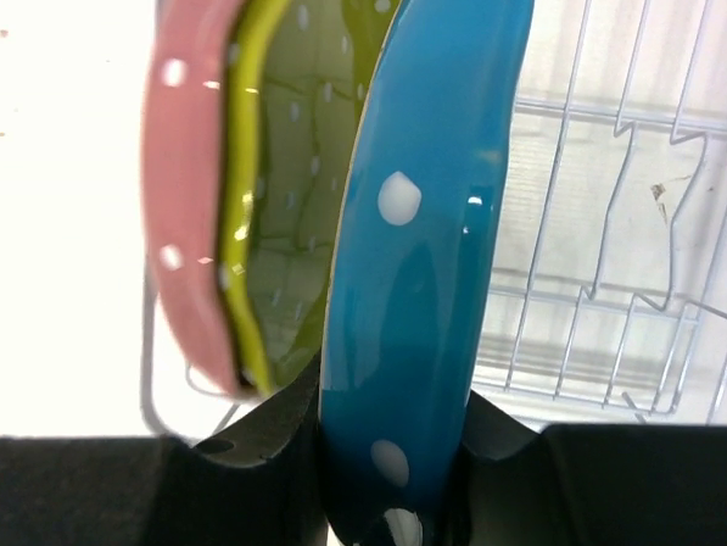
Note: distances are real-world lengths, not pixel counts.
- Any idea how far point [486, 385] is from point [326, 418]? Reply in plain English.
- 10.0 inches
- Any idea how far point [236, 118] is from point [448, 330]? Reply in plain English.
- 2.8 inches
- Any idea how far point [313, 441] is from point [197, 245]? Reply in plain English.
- 2.3 inches
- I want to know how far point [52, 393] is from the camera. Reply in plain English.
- That's 14.1 inches.
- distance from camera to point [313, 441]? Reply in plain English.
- Approximately 3.5 inches.
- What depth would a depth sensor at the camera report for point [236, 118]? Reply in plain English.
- 4.4 inches from the camera.
